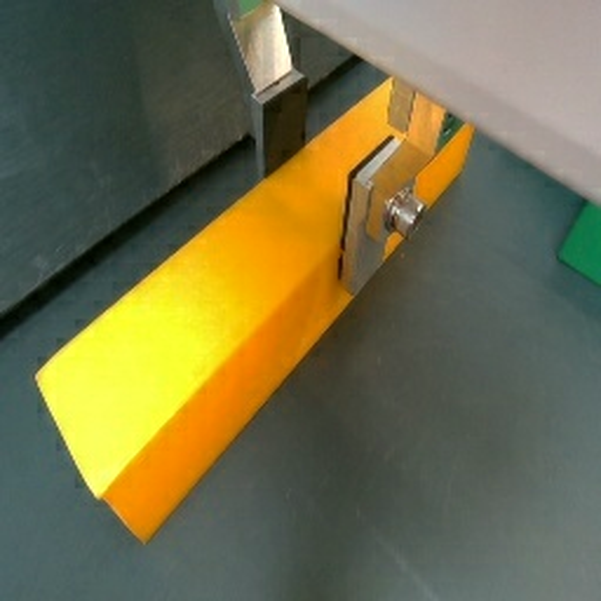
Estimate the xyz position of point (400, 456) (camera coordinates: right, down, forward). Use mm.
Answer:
(37, 40, 126)

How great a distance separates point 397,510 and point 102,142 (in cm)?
17.1

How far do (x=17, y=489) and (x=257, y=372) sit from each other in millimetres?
89

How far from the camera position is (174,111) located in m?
0.19

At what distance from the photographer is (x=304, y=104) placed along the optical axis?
0.452ft

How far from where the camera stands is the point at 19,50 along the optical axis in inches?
6.06

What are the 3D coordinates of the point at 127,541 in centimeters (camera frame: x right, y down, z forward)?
(-5.3, 5.7, 11.6)

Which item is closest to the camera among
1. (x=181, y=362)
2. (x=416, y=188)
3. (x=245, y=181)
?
(x=181, y=362)

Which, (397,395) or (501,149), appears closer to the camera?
(397,395)

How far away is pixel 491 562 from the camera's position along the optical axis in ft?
0.36

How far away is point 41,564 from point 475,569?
0.13 metres

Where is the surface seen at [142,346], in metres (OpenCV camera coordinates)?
(-0.043, 0.009, 0.105)

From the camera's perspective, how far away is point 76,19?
0.541ft

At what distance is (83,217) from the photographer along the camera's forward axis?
0.17 meters

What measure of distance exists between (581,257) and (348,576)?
0.14 m

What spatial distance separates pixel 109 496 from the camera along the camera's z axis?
0.09 metres

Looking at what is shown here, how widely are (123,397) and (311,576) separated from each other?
67mm

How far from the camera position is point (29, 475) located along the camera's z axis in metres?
0.13

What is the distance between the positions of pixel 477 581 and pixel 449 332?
2.69 inches

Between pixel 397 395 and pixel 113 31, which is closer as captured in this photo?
pixel 397 395

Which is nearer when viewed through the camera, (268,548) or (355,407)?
(268,548)

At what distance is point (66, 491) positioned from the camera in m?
0.12

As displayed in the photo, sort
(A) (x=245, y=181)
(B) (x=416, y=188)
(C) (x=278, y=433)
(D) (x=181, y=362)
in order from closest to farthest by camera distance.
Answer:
(D) (x=181, y=362) → (C) (x=278, y=433) → (B) (x=416, y=188) → (A) (x=245, y=181)
